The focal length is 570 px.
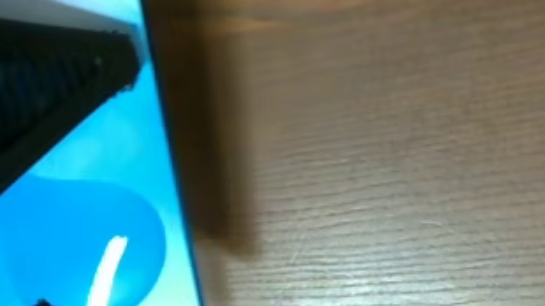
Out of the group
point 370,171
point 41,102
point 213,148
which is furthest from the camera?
point 213,148

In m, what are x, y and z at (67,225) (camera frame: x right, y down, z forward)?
(-0.075, 0.027, 0.220)

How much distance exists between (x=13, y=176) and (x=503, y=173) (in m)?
0.19

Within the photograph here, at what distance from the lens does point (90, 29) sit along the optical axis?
21.9 centimetres

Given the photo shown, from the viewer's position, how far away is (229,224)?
0.955 feet

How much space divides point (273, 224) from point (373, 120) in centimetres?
7.1

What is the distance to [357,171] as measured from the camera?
0.27m

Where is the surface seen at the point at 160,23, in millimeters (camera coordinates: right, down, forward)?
(-55, -65, 290)

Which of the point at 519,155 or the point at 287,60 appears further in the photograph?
the point at 287,60

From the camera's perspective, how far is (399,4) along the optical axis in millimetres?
254

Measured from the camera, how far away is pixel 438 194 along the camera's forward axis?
10.18 inches

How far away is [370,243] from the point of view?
27.1 centimetres

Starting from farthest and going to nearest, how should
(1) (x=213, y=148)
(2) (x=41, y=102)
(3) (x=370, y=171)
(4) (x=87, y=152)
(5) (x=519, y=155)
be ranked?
(1) (x=213, y=148)
(3) (x=370, y=171)
(5) (x=519, y=155)
(4) (x=87, y=152)
(2) (x=41, y=102)

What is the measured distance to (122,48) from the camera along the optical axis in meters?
0.21

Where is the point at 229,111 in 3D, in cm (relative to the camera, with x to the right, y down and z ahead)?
(-2.0, -2.1, 28.5)

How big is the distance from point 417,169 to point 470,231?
37 mm

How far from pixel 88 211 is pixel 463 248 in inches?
6.37

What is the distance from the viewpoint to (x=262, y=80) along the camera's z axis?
278mm

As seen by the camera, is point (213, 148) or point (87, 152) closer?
point (87, 152)

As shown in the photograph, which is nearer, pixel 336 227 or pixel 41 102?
pixel 41 102

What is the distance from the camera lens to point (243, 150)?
0.934ft

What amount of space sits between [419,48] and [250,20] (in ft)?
0.27

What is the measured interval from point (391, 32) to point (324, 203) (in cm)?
8.7
